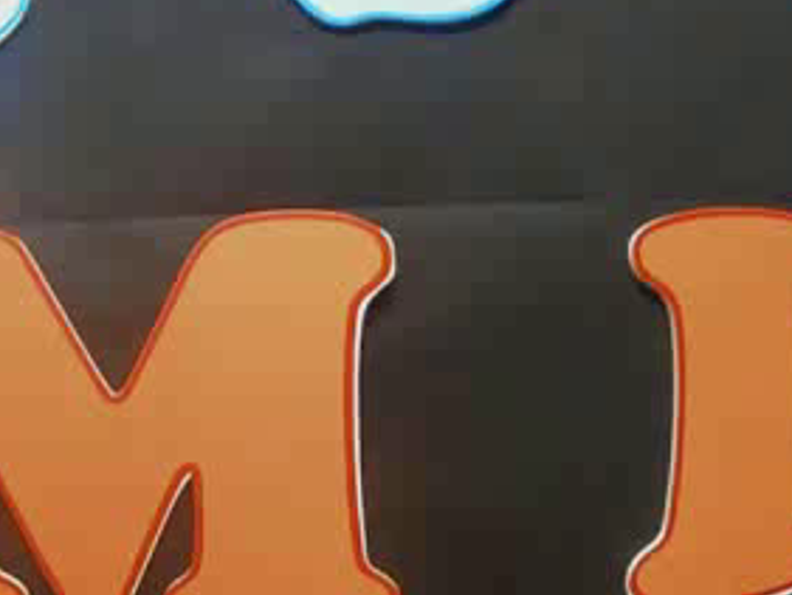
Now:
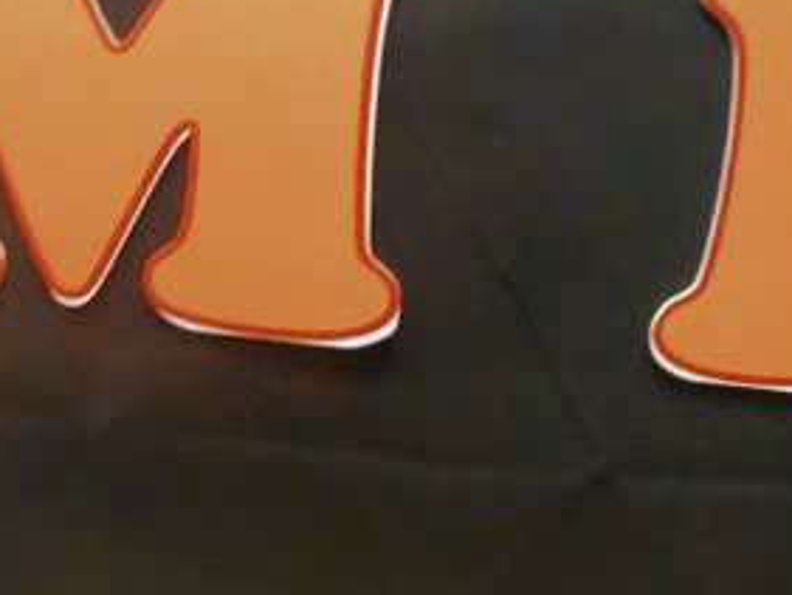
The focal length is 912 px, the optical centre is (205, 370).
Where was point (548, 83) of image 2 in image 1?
[508, 381]
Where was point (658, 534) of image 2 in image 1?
out of view
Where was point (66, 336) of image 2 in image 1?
out of view
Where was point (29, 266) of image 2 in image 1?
out of view
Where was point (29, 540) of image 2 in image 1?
out of view
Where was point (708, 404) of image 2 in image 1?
out of view
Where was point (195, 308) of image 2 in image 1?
out of view
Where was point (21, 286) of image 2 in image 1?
out of view
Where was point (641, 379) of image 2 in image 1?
out of view
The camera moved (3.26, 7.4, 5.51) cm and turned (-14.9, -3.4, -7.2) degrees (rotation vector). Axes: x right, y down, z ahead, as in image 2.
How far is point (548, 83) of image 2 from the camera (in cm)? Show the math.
In image 1: (508, 381)
Lens distortion: too large to triangulate
Depth by eye: about 44.4 cm
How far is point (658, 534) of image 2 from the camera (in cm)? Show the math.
In image 1: out of view, so can't triangulate
Depth by eye: about 52.4 cm
